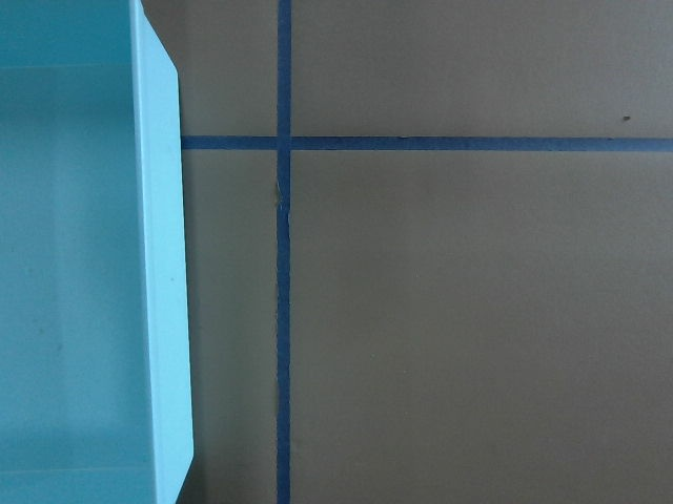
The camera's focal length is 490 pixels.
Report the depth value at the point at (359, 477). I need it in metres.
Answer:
0.377
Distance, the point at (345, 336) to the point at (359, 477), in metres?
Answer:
0.111
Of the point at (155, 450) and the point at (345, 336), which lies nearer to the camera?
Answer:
point at (155, 450)
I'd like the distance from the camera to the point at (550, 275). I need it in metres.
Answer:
0.375
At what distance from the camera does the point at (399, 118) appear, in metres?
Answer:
0.369
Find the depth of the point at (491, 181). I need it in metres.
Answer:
0.372
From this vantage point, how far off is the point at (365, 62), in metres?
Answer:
0.367
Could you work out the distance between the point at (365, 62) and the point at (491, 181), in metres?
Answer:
0.131
